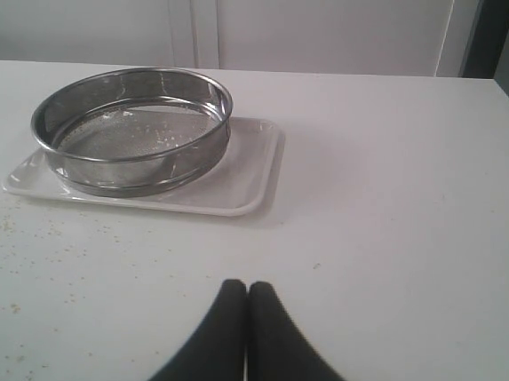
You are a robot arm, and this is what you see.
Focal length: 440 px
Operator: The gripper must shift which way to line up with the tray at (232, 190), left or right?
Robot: left
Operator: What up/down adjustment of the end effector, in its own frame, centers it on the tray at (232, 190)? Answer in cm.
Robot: 8.3 down
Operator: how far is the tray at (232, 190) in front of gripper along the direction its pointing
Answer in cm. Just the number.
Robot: 32.3
